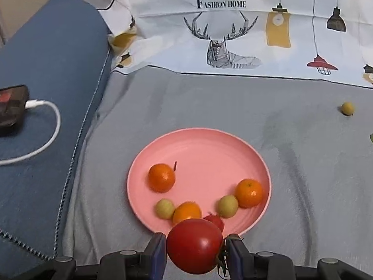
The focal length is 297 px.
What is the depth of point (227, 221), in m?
0.390
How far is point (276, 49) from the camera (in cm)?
66.5
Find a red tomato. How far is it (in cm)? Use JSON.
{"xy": [194, 245], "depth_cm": 13.6}
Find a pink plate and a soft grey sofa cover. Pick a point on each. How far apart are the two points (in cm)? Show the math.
Pink plate: pixel (205, 157), depth ≈ 45.9 cm
Soft grey sofa cover: pixel (325, 181), depth ≈ 43.4 cm
Gap across the image ≈ 19.1 cm
Depth gap = 45.9 - 43.4 = 2.5 cm
Total distance = sqrt(gap across the image^2 + depth gap^2) = sqrt(19.1^2 + 2.5^2) = 19.3 cm
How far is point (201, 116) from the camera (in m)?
0.530
